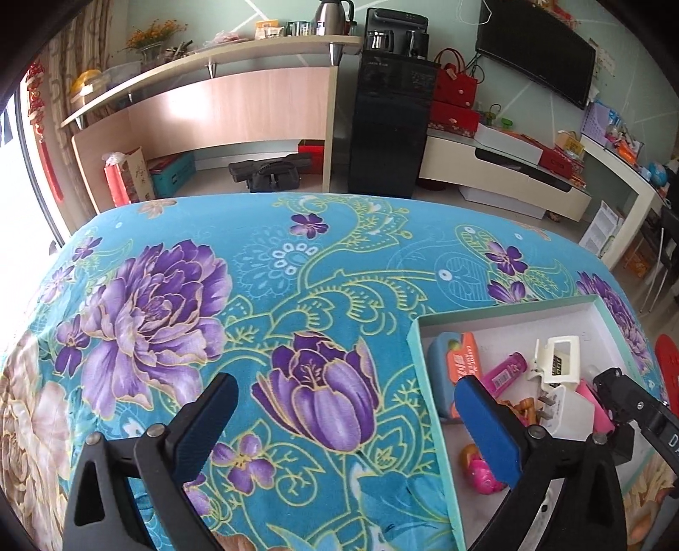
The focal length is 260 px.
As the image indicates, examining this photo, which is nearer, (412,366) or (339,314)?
(412,366)

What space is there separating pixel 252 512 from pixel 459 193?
1611mm

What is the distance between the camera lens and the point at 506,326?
0.22 m

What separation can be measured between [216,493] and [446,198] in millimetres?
1475

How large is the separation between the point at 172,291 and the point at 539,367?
34.1 cm

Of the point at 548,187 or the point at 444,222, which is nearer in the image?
the point at 444,222

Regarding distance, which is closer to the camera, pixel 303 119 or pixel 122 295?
pixel 122 295

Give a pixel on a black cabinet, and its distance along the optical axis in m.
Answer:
(391, 127), 0.940 m

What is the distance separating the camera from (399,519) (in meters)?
0.12

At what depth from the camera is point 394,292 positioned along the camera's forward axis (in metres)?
0.24

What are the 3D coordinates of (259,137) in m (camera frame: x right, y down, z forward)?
(-0.434, -0.833, 1.100)

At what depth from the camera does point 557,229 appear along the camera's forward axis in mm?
1290

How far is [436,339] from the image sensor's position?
0.19 meters

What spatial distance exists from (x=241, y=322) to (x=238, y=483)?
12.8 centimetres

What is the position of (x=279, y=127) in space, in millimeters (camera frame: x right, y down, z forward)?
(-325, -856, 1067)

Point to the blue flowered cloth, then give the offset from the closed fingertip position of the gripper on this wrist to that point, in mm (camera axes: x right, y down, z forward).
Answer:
(255, 297), offset (-79, -36, 91)

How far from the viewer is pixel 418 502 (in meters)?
0.13

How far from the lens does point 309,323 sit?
0.21m

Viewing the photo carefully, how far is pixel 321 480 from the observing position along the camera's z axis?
13.6 cm
